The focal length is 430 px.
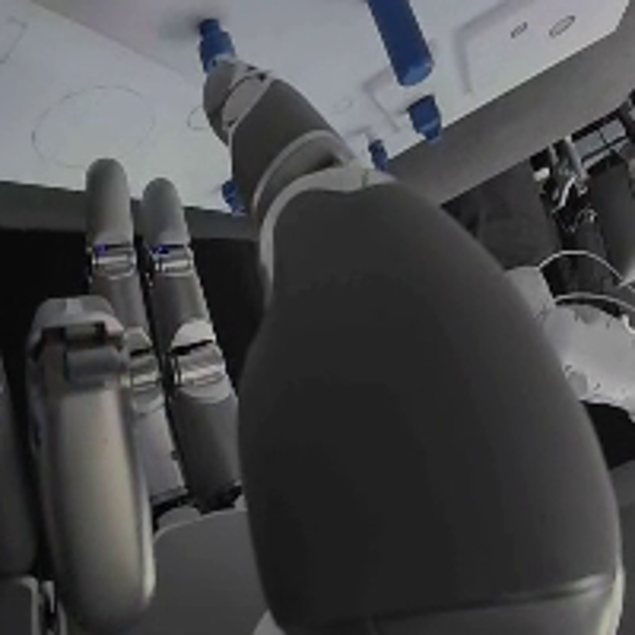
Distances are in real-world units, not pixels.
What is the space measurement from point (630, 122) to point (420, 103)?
801mm

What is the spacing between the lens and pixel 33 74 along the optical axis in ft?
0.412

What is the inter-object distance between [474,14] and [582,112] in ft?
1.729

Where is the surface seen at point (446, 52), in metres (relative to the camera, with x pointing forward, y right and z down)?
(0.243, 0.086, -0.134)

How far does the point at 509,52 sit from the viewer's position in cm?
26.6

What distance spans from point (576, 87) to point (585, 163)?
1.208 meters

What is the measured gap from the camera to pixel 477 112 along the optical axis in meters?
0.396

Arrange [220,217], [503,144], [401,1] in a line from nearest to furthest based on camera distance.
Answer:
[401,1], [220,217], [503,144]

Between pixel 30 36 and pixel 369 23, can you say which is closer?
pixel 30 36

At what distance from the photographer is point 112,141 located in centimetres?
18.9

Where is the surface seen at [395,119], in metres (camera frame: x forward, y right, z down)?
(0.302, 0.061, -0.119)

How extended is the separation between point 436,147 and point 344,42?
0.289 m

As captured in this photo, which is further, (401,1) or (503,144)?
(503,144)

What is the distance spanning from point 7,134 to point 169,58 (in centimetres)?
8.2

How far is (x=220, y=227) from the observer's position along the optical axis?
1.270ft

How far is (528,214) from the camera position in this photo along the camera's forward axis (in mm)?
1367

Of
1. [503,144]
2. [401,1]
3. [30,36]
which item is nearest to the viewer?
[30,36]

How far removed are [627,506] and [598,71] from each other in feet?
9.116

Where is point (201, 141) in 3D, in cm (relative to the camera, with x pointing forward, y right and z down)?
(23.0, -6.7, -8.2)

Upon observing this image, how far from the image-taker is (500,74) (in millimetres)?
303

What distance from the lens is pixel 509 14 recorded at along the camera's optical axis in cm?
21.6

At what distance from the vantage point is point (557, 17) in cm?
23.6
